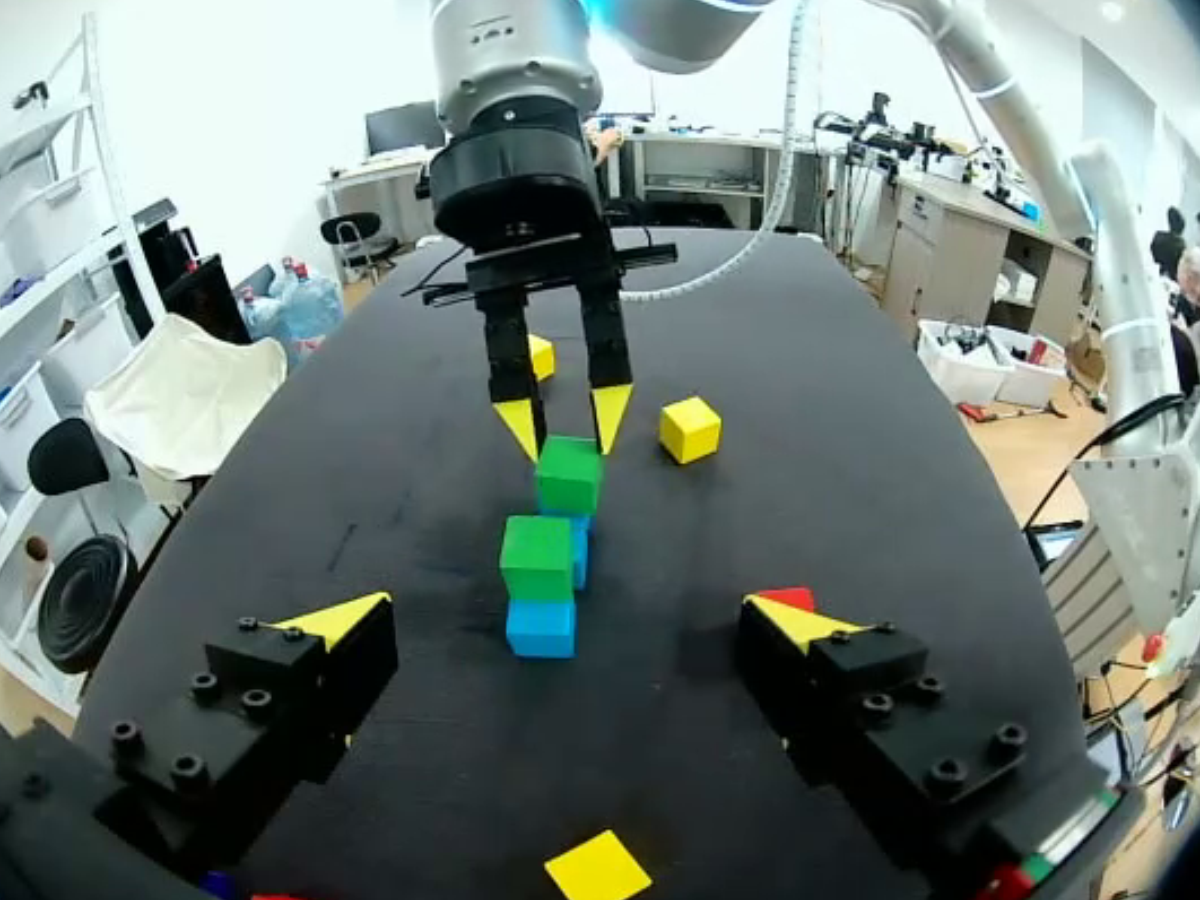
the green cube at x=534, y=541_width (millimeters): 32
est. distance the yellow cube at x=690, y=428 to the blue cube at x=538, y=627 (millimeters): 166
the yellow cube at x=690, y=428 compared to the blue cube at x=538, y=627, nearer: blue cube
